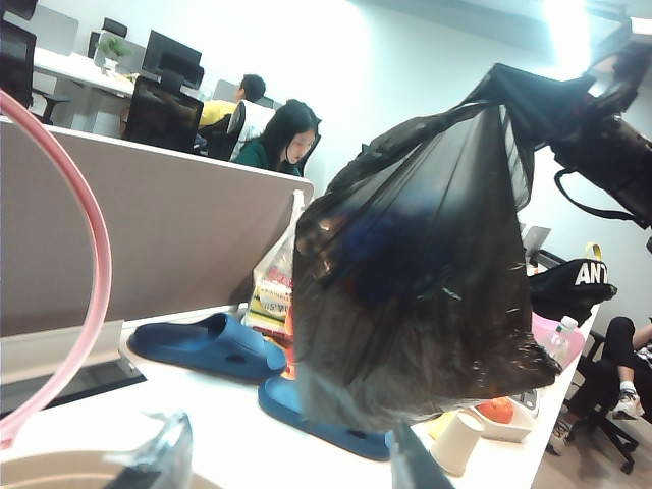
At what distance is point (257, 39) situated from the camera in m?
5.351

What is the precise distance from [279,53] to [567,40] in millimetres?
3119

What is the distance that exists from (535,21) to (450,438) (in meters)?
4.908

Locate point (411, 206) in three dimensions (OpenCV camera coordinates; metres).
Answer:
(0.067, -0.035, 0.403)

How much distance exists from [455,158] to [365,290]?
140 millimetres

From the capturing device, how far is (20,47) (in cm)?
291.0

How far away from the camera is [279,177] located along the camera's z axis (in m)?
0.955

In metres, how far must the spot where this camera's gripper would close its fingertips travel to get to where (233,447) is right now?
0.679

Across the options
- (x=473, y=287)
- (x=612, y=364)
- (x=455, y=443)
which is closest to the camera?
(x=473, y=287)

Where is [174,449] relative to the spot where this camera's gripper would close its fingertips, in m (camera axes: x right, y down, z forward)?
(-0.020, 0.000, -0.009)

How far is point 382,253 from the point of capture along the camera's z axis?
0.410m

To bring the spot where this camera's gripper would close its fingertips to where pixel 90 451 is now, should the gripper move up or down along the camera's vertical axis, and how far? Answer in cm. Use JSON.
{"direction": "down", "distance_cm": 8.9}

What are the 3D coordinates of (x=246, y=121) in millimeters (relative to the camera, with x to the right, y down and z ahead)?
(-416, -584, 2175)

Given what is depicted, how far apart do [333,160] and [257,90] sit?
79.76 inches

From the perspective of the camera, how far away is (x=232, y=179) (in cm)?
85.6

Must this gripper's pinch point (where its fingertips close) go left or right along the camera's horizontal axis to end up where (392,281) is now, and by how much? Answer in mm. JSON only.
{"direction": "right", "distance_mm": 61}

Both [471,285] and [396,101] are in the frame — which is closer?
[471,285]

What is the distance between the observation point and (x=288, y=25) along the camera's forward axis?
17.897 ft

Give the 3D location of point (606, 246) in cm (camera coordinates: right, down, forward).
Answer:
(241.2, 0.0, 412.4)

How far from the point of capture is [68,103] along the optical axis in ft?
11.936

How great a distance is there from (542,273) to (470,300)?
1.812m

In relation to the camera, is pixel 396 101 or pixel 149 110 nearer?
pixel 149 110

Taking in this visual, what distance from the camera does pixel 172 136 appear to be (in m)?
3.340

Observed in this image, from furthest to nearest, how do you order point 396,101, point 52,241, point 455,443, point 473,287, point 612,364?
point 396,101
point 612,364
point 455,443
point 52,241
point 473,287

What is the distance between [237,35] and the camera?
524.2 centimetres

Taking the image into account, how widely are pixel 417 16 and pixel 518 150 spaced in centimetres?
526.5

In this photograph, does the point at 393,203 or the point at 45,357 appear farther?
the point at 45,357
